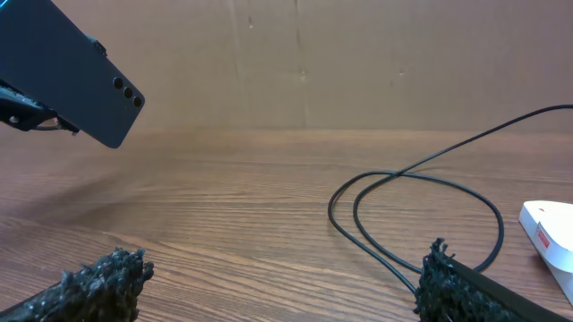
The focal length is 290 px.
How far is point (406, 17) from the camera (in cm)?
49.6
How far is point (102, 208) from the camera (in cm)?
47.3
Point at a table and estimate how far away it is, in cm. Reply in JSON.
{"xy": [232, 223], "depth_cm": 40.0}
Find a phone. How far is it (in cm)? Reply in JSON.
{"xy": [66, 76], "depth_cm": 26.7}
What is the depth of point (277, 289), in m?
0.300
